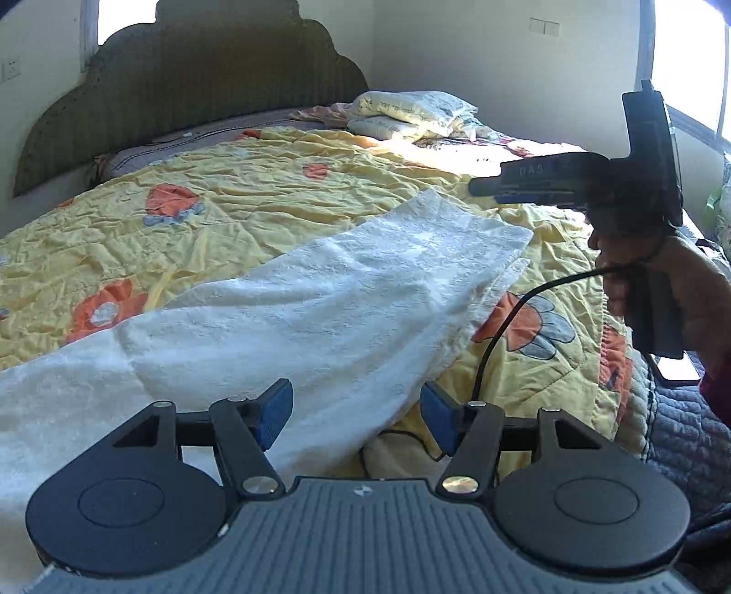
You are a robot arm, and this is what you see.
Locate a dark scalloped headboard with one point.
192,101
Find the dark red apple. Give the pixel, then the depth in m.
I'd need a view that shows the dark red apple, and this one doesn't.
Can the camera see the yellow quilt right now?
yes
